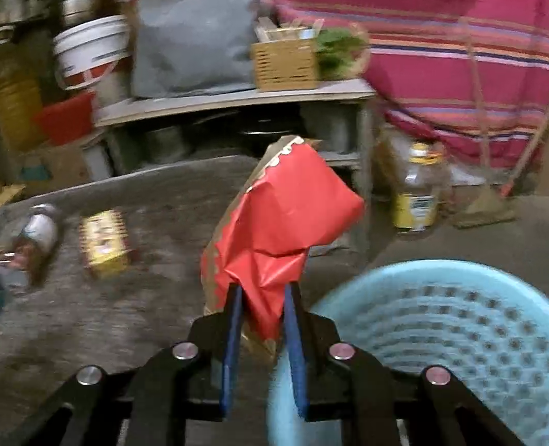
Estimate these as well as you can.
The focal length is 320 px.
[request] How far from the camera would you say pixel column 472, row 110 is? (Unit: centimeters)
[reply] Roughly 103.3 cm from the viewpoint.
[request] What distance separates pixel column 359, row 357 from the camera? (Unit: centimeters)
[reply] Estimated at 7.5 cm.
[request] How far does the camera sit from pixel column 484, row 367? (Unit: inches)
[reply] That's 10.3 in.
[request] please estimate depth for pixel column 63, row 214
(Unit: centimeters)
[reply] Around 44.0 cm.
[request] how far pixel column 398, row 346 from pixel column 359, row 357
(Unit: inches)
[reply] Roughly 11.1 in.
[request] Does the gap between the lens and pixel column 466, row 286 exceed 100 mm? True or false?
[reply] True.
